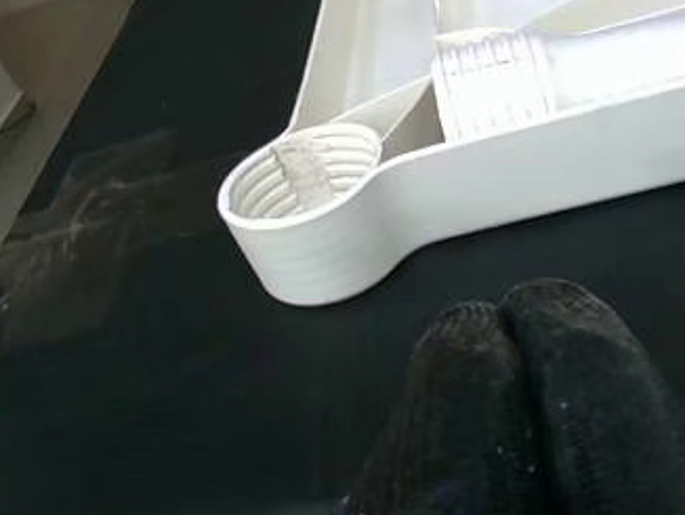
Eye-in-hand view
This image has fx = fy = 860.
measured depth of the spot at pixel (11,272) (cm)	36
the spot at pixel (599,129) / the spot at pixel (452,326) distance (cm)	17
the spot at pixel (236,68) vs the spot at pixel (452,326) farther	spot at pixel (236,68)
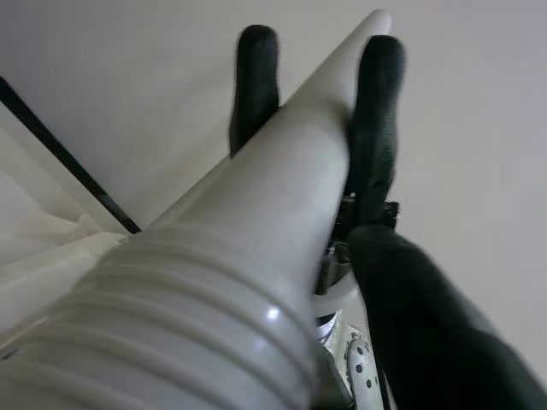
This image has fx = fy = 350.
measured depth of the spot at pixel (410,257) (cm)	8
the spot at pixel (410,257) / the spot at pixel (482,336) distance (cm)	2
the spot at pixel (390,54) vs the spot at pixel (314,350) farther	spot at pixel (390,54)
